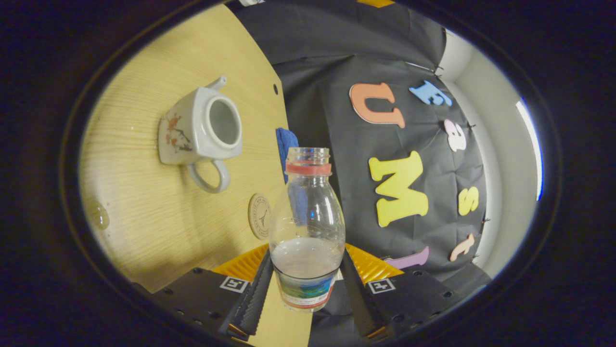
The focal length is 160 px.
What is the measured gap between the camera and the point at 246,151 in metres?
0.259

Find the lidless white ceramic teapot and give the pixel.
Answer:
[199, 127]

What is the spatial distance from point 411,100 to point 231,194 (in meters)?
1.143

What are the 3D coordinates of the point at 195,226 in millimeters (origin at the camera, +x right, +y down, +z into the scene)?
(-118, 58, 121)

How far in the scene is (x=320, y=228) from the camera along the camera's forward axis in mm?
98

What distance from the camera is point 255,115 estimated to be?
12.94 inches

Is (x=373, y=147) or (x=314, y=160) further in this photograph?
(x=373, y=147)

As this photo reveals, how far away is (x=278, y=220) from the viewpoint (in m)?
0.103

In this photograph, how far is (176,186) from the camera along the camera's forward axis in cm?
11.3

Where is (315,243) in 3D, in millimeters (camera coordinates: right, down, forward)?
(4, 51, 96)

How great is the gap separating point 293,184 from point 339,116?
752 millimetres

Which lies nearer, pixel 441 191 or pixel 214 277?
pixel 214 277

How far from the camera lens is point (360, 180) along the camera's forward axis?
0.705 metres

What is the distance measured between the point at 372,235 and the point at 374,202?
7.32 inches

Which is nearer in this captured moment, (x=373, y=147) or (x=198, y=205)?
(x=198, y=205)

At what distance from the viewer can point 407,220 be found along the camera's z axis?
65.5 cm

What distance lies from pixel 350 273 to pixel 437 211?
92.2 centimetres

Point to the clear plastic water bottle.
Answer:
(308,226)

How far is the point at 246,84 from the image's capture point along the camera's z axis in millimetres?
302
